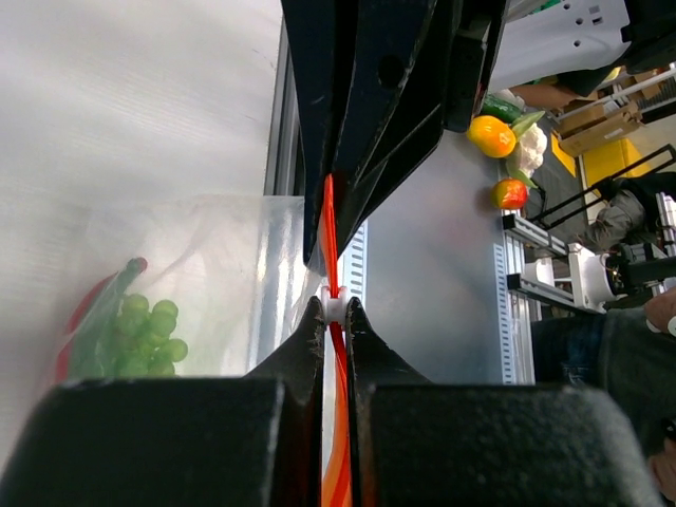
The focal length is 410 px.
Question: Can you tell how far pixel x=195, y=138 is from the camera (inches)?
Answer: Roughly 16.2 in

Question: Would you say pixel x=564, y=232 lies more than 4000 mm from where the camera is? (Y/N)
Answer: N

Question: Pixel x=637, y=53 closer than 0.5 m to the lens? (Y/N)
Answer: Y

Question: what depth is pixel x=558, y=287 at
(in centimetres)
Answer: Roughly 96.6 cm

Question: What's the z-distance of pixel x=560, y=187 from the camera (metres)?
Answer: Roughly 3.587 m

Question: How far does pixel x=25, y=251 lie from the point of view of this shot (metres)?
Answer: Roughly 0.301 m

